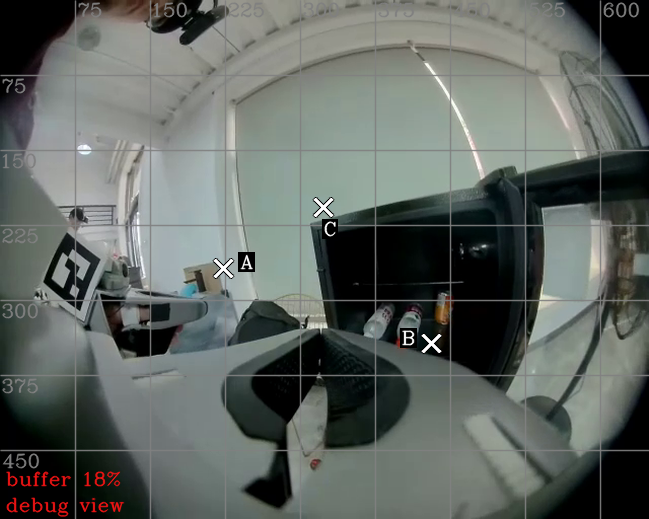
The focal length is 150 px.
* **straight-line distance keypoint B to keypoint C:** 872 mm
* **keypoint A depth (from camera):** 1001 mm
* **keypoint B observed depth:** 353 mm
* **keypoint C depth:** 947 mm
